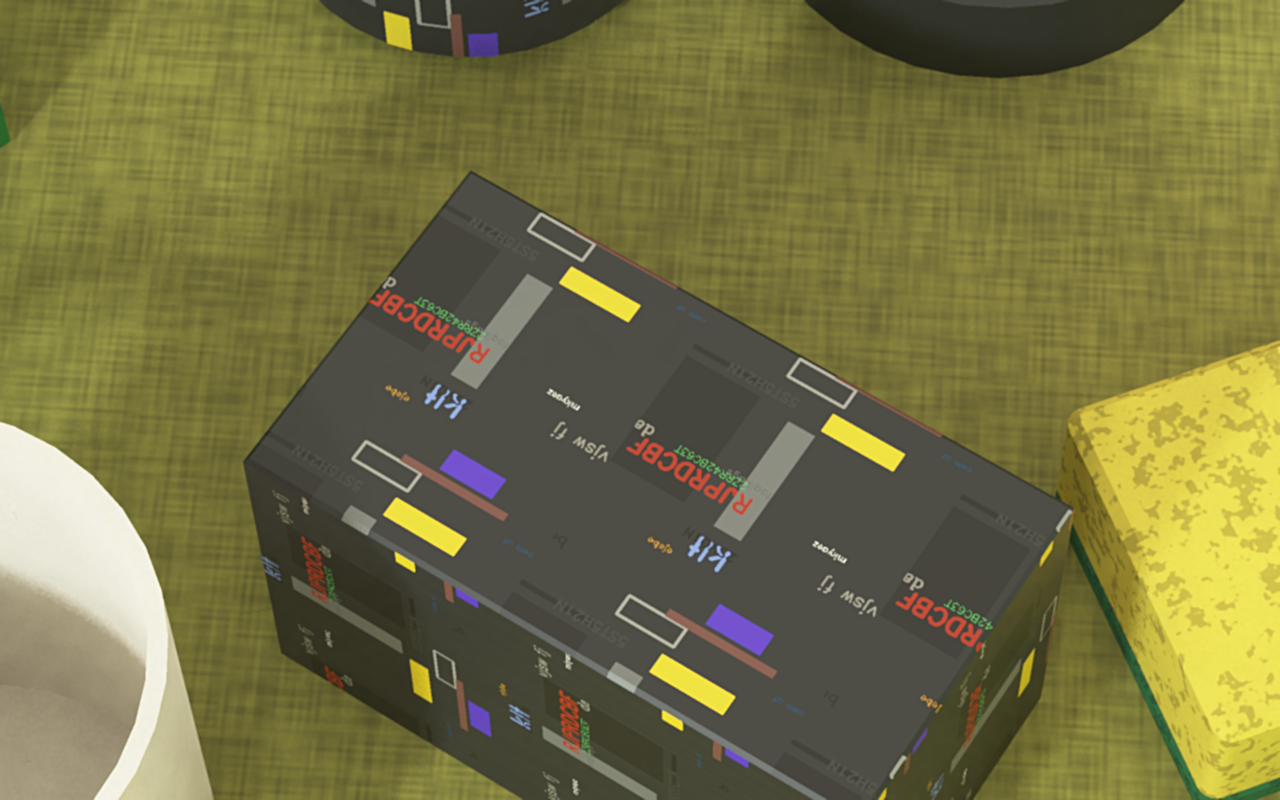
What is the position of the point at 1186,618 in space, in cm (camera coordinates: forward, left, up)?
(70.9, -9.1, -3.7)

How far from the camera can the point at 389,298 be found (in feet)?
2.274

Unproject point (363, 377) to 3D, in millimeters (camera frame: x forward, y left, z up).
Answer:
(686, 45, 4)

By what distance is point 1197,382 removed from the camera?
73.0 cm

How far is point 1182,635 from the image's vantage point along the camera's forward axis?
2.323 feet

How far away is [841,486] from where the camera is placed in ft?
2.218

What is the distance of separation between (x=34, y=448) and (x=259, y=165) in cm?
15.3

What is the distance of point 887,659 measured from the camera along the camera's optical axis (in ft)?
2.170

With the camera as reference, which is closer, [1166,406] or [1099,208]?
[1166,406]

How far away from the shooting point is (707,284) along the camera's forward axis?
0.780 metres

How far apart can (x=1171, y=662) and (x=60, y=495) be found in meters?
0.190

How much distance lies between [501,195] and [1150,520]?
0.403ft

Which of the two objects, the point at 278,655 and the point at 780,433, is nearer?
the point at 780,433

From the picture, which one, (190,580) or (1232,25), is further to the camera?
(1232,25)

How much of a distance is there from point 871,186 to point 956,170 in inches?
0.64

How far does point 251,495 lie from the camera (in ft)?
2.264

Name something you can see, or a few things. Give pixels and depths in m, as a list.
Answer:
- box (642, 539): 0.672 m

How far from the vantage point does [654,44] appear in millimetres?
805
